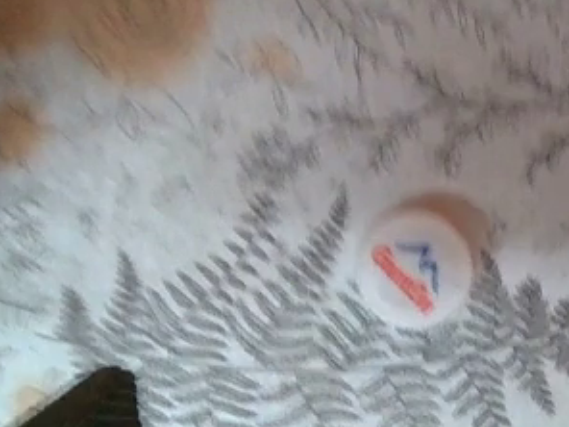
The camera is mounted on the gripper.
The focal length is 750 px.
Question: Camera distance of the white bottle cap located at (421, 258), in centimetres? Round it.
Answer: Maybe 20 cm.

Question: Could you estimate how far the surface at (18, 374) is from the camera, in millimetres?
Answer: Close to 230 mm.

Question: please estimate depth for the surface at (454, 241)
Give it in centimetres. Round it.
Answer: 20 cm.

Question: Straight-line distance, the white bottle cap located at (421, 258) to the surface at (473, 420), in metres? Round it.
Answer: It's about 0.05 m.

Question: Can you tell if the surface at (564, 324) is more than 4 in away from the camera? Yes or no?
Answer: yes

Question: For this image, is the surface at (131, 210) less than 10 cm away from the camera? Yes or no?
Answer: no

